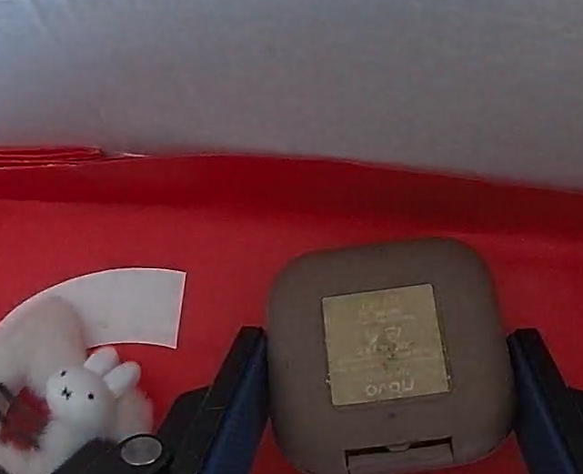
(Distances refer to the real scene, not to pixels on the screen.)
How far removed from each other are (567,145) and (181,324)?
0.10 m

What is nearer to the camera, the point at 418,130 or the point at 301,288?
the point at 418,130

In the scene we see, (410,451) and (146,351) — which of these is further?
(146,351)

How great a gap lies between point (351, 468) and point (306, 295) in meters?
0.04

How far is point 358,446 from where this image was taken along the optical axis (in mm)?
98

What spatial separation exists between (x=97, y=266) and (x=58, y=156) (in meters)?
0.03

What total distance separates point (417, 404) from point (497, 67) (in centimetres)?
6.1

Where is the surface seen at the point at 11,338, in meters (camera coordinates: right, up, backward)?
(-0.073, -0.026, -0.130)

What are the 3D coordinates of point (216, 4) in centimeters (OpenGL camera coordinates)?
(-1.2, 3.3, -7.7)

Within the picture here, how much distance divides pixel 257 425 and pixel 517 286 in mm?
67

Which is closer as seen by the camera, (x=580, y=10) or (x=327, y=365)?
(x=580, y=10)

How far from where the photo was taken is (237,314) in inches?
5.37

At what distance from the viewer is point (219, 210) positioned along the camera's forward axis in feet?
0.46

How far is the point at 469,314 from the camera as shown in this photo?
10.6 centimetres

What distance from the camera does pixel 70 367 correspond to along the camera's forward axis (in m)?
0.12

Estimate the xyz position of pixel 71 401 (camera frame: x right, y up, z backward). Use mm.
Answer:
(-51, -37, -117)

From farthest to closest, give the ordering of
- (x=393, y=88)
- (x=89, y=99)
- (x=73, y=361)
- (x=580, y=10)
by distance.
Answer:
(x=73, y=361) > (x=89, y=99) > (x=393, y=88) > (x=580, y=10)

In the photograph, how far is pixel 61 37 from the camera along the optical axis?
0.09 meters

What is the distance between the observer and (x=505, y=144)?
0.09 meters

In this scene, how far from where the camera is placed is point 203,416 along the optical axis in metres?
0.09

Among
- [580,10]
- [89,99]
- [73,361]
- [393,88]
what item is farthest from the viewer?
[73,361]

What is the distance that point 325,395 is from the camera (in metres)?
0.10

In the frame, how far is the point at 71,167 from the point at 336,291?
0.07 metres
